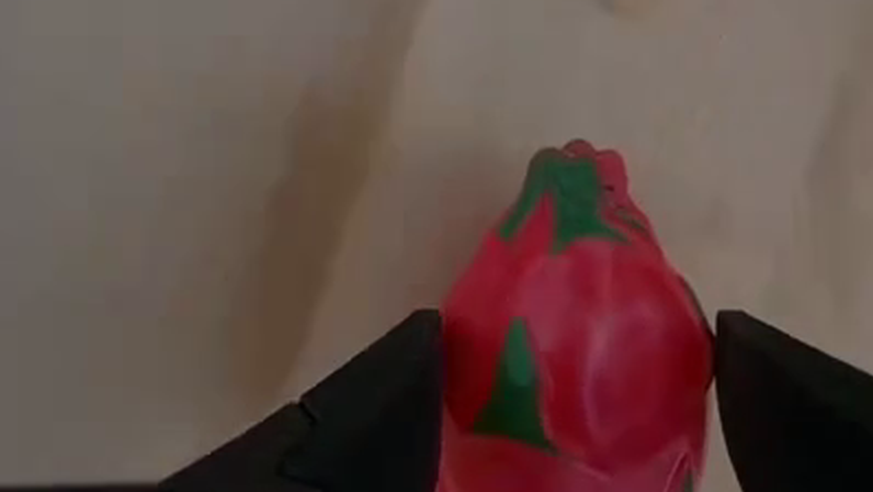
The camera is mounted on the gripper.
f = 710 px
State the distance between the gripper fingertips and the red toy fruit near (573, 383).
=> Around 18 millimeters to the red toy fruit near (573, 383).
